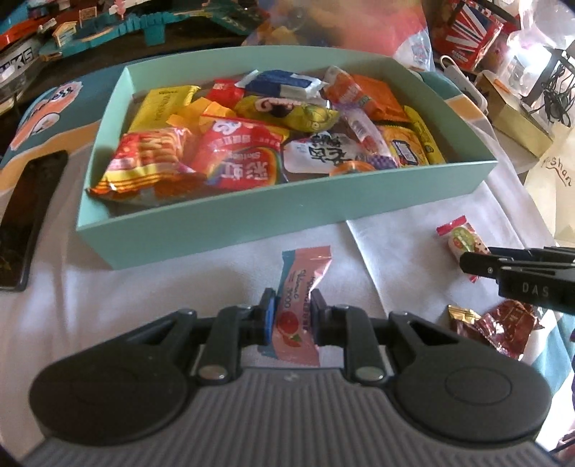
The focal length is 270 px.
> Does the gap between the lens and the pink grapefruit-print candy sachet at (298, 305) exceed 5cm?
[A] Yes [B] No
A
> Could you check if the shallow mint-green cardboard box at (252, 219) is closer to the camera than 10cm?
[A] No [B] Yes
A
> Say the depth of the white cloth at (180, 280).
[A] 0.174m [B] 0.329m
A
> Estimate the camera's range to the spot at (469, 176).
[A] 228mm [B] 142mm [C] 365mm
A
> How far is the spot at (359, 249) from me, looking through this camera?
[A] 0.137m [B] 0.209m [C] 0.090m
B
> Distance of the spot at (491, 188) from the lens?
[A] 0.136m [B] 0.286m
B
